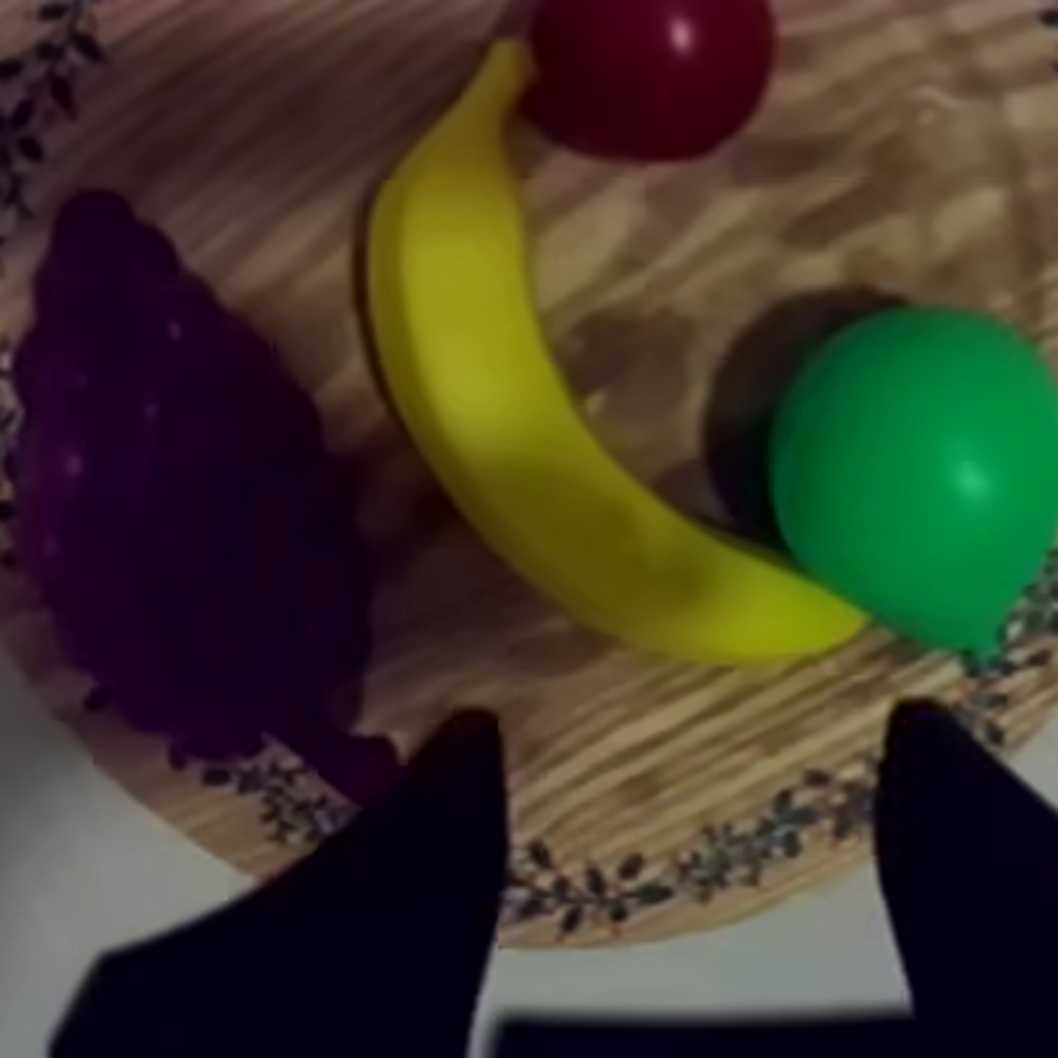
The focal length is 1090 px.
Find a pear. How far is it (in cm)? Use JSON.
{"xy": [927, 465], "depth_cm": 20.9}
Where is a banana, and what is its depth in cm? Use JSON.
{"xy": [493, 395], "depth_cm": 20.9}
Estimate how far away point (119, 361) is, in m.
0.183
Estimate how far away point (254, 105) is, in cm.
21.5
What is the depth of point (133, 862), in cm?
25.4
